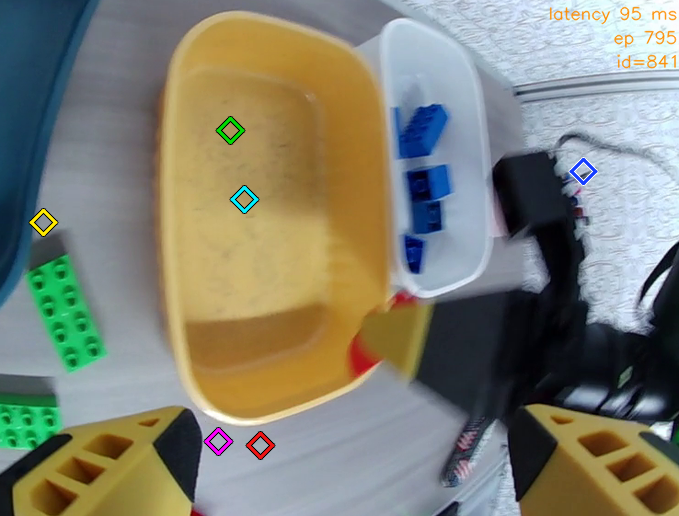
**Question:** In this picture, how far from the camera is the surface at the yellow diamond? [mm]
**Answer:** Around 174 millimeters.

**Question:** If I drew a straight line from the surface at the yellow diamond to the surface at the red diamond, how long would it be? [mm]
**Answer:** 238 millimeters

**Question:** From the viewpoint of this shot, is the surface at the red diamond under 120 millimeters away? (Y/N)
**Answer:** N.

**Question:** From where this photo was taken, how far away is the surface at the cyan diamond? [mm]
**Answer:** Depth: 267 millimeters.

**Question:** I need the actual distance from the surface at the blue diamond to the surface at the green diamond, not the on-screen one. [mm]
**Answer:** Best guess: 649 millimeters.

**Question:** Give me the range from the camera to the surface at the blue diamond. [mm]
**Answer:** Depth: 607 millimeters.

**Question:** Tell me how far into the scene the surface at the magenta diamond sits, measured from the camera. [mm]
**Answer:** About 262 millimeters.

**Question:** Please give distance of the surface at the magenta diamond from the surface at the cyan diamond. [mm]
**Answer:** approx 184 millimeters

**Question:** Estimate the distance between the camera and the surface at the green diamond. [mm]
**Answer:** The camera is 255 millimeters from the surface at the green diamond.

